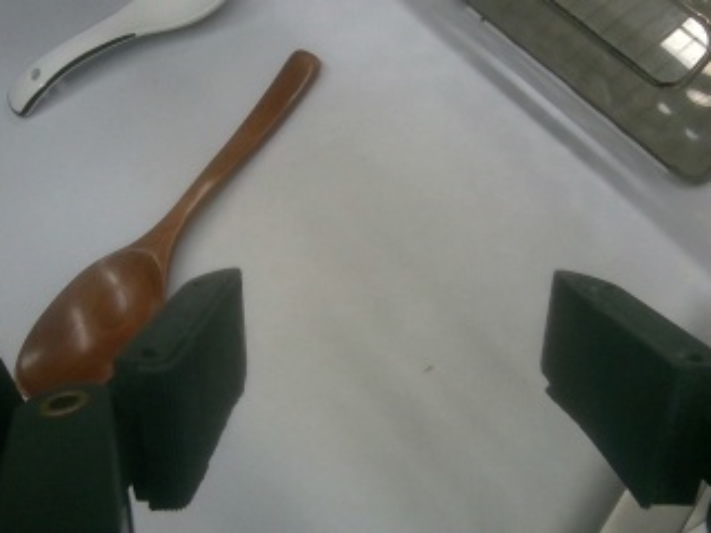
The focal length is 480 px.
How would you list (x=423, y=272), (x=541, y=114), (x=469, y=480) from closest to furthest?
(x=469, y=480) < (x=423, y=272) < (x=541, y=114)

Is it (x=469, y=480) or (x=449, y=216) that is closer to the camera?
(x=469, y=480)

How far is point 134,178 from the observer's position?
21.5 centimetres

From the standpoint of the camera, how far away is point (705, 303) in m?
0.19

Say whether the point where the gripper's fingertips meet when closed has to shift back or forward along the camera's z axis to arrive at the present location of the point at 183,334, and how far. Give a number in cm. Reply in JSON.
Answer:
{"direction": "back", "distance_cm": 3.8}

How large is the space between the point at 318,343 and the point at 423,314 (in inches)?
1.68

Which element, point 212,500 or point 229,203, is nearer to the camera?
point 212,500

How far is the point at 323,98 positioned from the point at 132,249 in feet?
0.35

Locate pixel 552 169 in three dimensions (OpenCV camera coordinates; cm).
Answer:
(8.5, -4.2, 20.9)

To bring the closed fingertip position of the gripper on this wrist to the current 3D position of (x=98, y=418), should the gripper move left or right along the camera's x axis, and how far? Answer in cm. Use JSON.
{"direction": "left", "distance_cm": 4.1}

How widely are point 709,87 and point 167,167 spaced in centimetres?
21.3

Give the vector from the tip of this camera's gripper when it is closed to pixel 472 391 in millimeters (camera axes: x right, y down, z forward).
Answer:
(36, 39, 69)

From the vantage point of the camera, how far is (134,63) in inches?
9.23

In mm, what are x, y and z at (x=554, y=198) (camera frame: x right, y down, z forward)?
(84, -29, 205)

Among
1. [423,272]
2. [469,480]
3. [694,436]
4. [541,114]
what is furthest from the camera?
[541,114]

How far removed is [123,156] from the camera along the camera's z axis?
0.22m

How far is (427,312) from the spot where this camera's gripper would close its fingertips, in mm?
82

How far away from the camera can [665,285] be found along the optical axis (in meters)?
0.19

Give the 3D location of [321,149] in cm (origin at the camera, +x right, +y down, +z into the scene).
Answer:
(-1.5, -5.2, 21.6)

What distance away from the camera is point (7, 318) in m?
0.20

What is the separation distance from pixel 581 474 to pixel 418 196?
4.81 inches

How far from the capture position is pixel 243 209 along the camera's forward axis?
208 millimetres

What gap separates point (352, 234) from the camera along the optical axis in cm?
20.3

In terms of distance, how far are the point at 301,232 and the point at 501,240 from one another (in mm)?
83

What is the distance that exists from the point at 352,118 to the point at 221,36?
82 mm

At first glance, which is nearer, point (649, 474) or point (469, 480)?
point (649, 474)

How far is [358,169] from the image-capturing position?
8.36 inches
